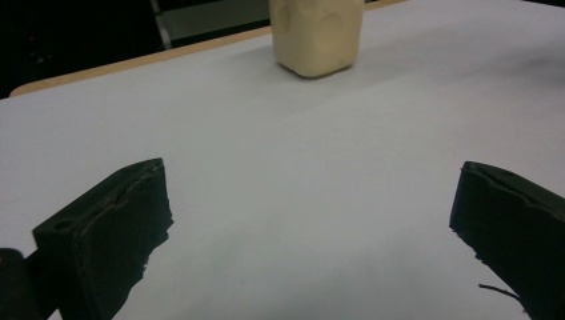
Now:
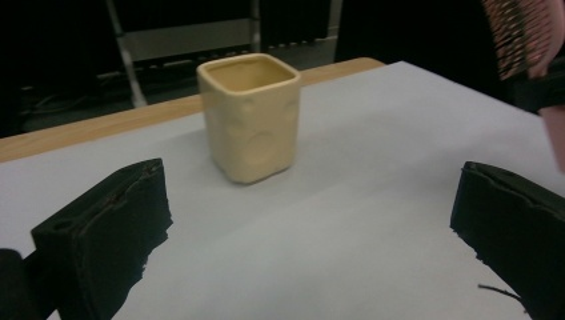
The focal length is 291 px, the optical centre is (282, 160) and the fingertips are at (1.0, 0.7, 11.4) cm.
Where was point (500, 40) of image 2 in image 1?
out of view
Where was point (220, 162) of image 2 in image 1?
[286, 62]
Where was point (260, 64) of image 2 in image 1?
out of view
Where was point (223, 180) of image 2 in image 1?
[289, 78]
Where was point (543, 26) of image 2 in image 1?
out of view
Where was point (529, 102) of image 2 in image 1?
out of view
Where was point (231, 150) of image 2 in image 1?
[301, 35]
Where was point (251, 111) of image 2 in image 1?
out of view
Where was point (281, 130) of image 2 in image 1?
[348, 13]
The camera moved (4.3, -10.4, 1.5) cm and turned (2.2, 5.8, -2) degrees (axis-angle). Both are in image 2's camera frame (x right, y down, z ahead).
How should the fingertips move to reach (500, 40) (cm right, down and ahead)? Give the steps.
Match in image 1: out of view, so can't triangulate
Depth ~ 21.3 cm
Right of the camera ~ 16.2 cm
Down from the camera ~ -8.9 cm
Offset = (right, down, depth) - fingertips = (16.2, -8.9, 21.3) - (1.0, 0.7, 11.4) = (15.2, -9.6, 9.9) cm
Between the fingers? no
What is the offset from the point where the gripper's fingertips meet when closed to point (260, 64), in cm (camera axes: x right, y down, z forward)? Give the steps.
Match in image 1: out of view, so can't triangulate
Depth ~ 31.7 cm
Right of the camera = (x - centre x) * depth / focal length = (260 - 282) * 31.7 / 291 = -2.4 cm
Down from the camera = (y - centre y) * depth / focal length = (64 - 160) * 31.7 / 291 = -10.5 cm
Offset = (right, down, depth) - fingertips = (-2.4, -10.5, 31.7) - (1.0, 0.7, 11.4) = (-3.4, -11.2, 20.3) cm
Between the fingers? no
